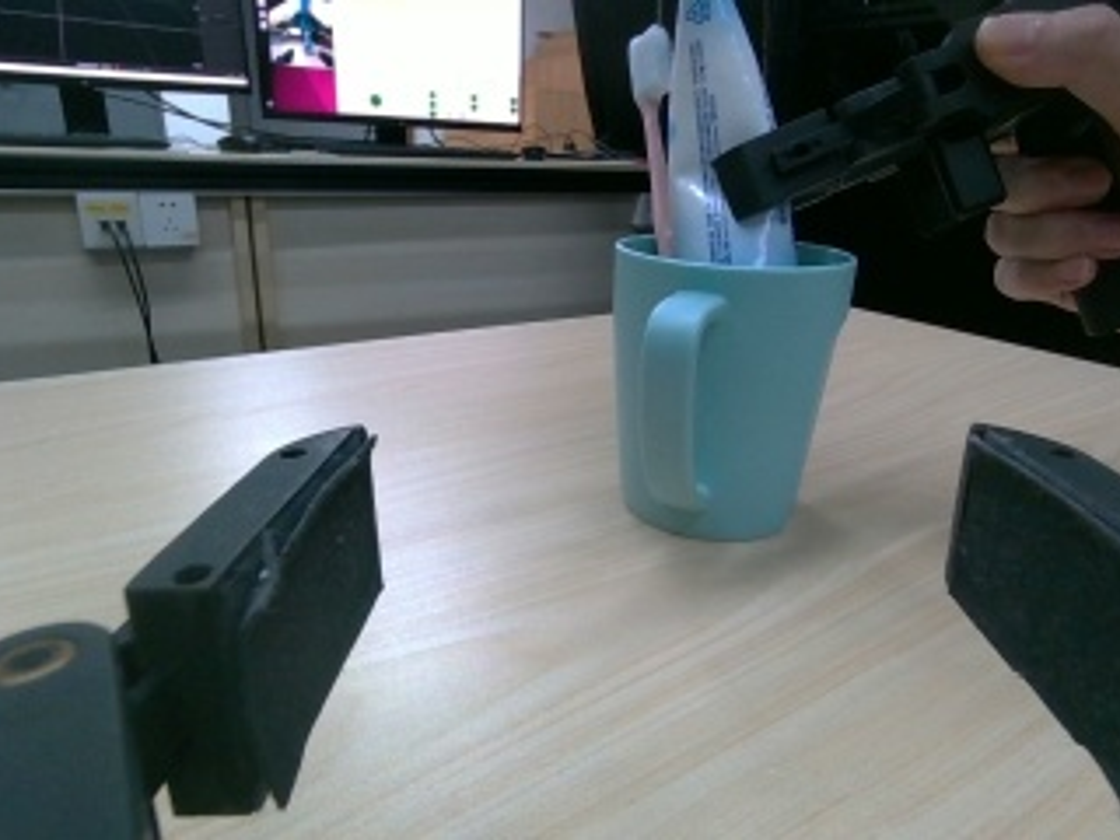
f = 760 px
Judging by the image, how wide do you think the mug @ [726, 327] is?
0.071m
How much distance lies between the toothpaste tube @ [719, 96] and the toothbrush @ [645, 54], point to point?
0.032m
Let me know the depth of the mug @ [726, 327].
0.240m
